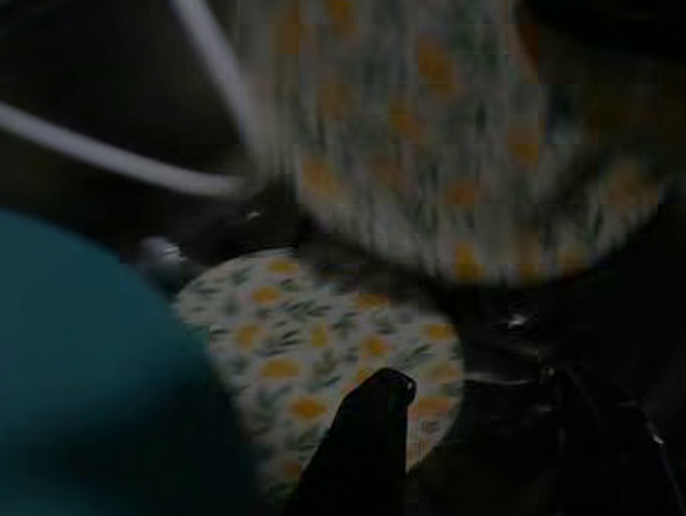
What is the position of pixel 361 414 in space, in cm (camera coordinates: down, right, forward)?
(1.9, 0.2, 9.3)

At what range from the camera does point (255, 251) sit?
0.50 metres

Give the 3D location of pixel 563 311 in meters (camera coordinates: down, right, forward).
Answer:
(0.031, 0.128, 0.429)

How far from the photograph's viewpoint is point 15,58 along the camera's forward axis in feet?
1.30

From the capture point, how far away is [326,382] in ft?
1.40

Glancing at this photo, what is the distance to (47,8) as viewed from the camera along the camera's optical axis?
1.334ft

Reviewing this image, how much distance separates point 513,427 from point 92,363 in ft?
0.86

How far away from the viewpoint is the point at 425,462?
385 mm

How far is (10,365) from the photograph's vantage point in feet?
0.63

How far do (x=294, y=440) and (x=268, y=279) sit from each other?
11.7 centimetres

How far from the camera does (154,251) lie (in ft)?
1.62

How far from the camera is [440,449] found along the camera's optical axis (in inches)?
15.30

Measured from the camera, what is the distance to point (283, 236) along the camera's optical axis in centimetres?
50.9

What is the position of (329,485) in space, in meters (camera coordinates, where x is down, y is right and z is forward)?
(0.024, -0.001, 0.080)
